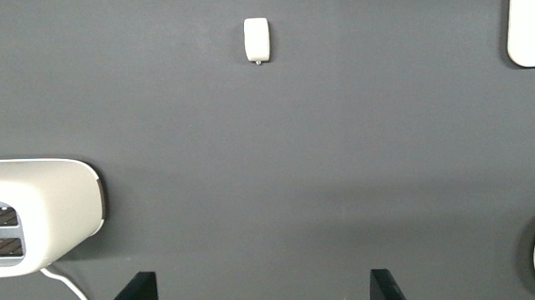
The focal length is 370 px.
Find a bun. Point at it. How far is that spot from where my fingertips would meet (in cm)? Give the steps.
Where the fingertips would meet: at (265, 294), depth ≈ 16.4 cm
Bun: at (258, 39), depth ≈ 54.1 cm
Forward = object depth - fingertip depth = 54.1 - 16.4 = 37.7 cm
Right of the fingertips ≈ -3.4 cm
Down from the fingertips ≈ -23.5 cm
Straight-line distance = sqrt(forward^2 + right^2 + down^2) = sqrt(37.7^2 + (-3.4)^2 + (-23.5)^2) = 44.6 cm
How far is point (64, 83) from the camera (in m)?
0.577
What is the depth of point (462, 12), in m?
0.564
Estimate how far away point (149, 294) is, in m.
0.144
